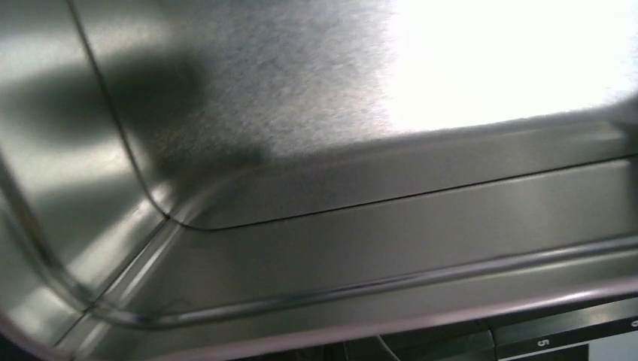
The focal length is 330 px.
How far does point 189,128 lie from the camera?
125 millimetres

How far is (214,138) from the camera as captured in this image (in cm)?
12.7

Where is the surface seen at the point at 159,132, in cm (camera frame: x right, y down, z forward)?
(-6.2, -1.8, 12.5)

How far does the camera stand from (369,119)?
0.406ft

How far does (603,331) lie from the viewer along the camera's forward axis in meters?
0.113

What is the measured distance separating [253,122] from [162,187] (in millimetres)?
46

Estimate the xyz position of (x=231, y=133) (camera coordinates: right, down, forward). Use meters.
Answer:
(-0.035, -0.018, 0.127)

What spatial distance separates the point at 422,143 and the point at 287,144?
53 millimetres

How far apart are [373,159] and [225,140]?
0.192 ft

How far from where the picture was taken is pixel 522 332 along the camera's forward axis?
0.372ft

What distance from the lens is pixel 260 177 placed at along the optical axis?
0.130m

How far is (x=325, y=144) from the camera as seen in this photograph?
0.422 ft

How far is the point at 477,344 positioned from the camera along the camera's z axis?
117 mm

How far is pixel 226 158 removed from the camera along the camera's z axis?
0.130 meters

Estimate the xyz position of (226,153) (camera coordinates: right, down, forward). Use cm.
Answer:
(-3.7, -1.0, 12.9)

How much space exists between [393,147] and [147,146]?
0.314 ft
